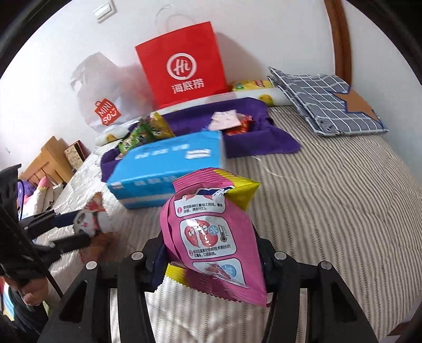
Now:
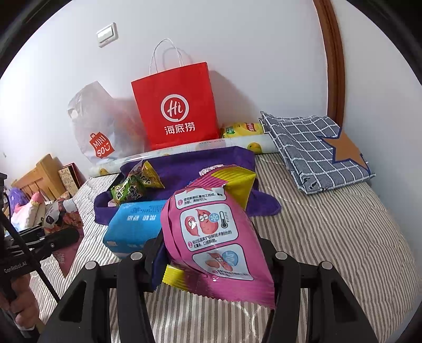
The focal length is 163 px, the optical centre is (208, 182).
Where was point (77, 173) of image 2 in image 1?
[83, 150]
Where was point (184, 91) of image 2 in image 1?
[190, 50]
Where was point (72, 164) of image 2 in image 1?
[78, 141]
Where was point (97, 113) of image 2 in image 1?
[101, 79]
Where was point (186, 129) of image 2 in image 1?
[194, 86]
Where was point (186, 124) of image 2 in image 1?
[194, 81]
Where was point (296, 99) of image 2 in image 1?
[303, 58]
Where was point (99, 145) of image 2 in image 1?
[105, 113]
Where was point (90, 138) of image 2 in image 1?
[95, 107]
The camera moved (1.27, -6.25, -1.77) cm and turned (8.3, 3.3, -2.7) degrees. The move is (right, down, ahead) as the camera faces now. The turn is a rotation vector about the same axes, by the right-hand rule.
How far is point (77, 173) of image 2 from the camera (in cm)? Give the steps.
Same point in image 1: (83, 150)
Lens distortion: too large to triangulate
Estimated depth ≈ 70.6 cm
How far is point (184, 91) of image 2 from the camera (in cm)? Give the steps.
Same point in image 1: (190, 50)
Lens distortion: too large to triangulate
Estimated depth ≈ 39.0 cm
